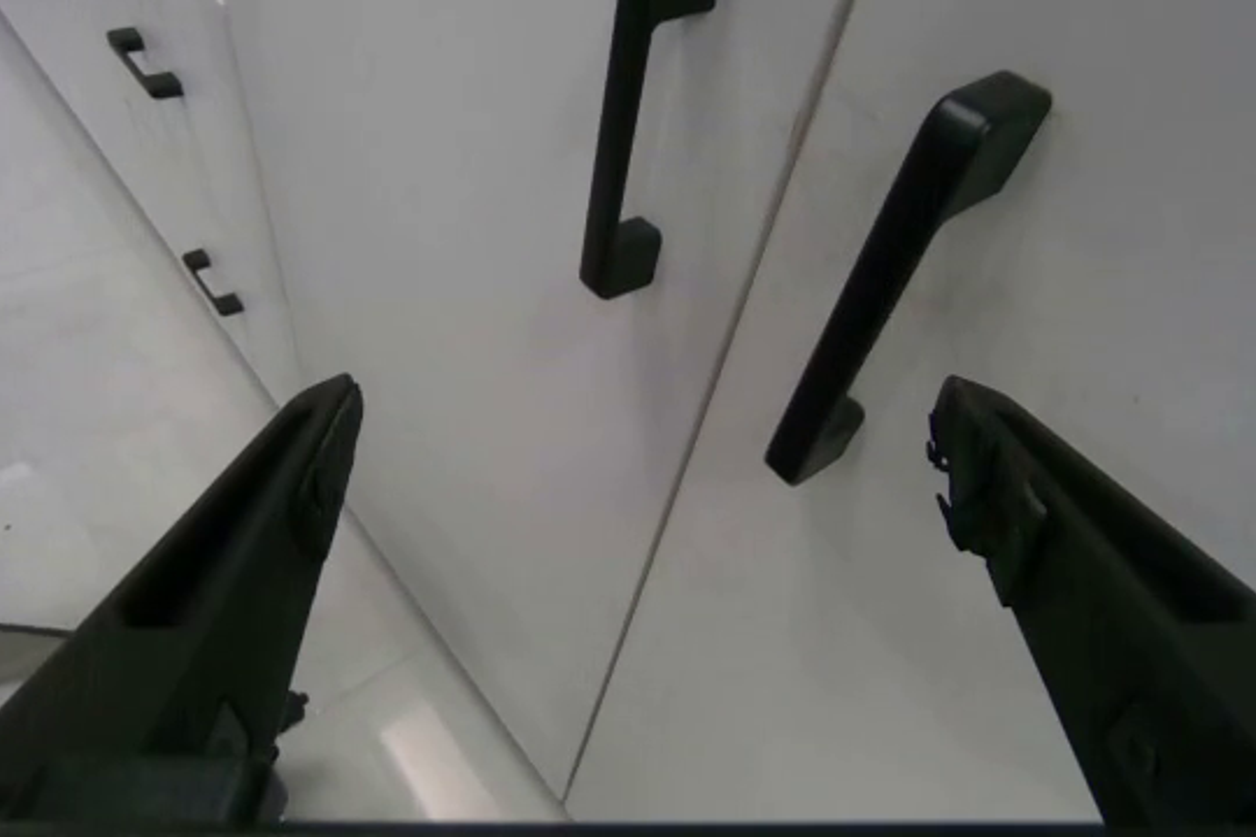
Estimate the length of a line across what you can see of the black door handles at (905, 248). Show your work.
Real size ≈ 8.7 cm
Edge pixels: (772, 468), (1011, 74)
Apparent size = √((1011 − 772)² + (468 − 74)²) = 461 px
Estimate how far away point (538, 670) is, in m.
0.476
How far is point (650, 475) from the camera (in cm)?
26.5
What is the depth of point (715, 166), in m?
0.181
